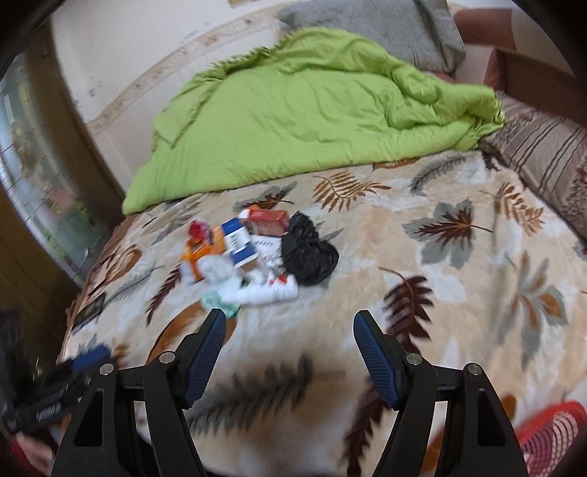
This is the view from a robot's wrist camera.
> Could you work out the distance between the spot at pixel column 311, row 104 and the spot at pixel column 412, row 124?
a) 11.0 in
b) 22.9 in
a)
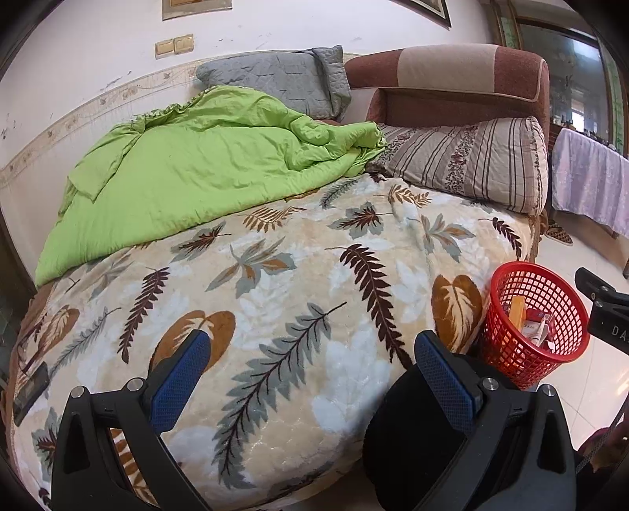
> Could you work out the distance between the spot at pixel column 419, row 277 and the spot at pixel column 201, row 380?
a) 7.6 in
b) 35.0 in
c) 12.7 in
d) 21.0 in
c)
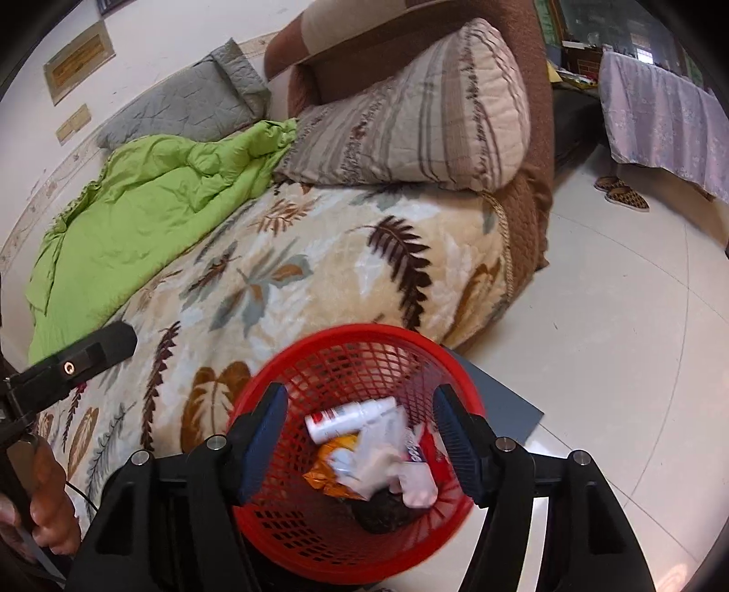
> Could you work out the distance between the spot at pixel column 427, row 263 and the spot at pixel column 227, row 140?
a) 31.9 in
b) 7.6 in
c) 65.5 in
d) 15.6 in
a)
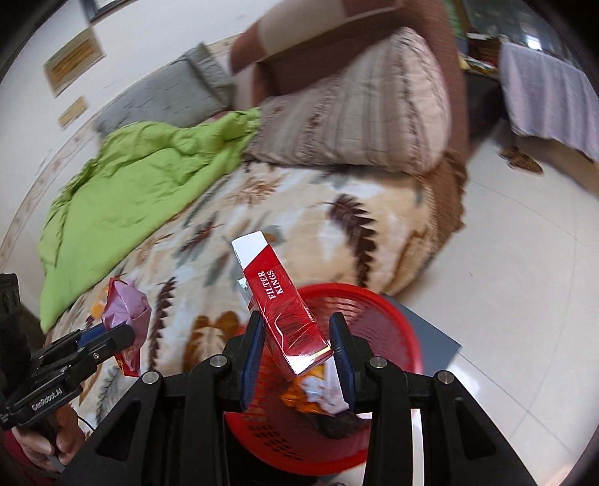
> Could you work out the distance between the spot at pixel column 159, row 156 and the spot at pixel column 222, row 362?
a) 35.9 in
b) 19.2 in
a)
